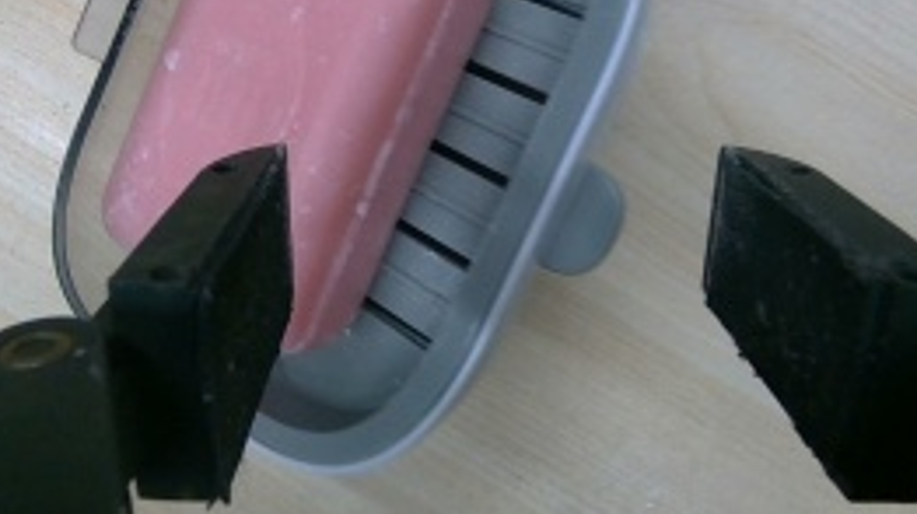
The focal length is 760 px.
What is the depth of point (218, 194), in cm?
8.5
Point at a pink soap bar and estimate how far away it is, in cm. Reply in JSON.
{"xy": [330, 15], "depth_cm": 14.1}
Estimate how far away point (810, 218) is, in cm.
7.9
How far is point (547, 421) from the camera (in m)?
0.19
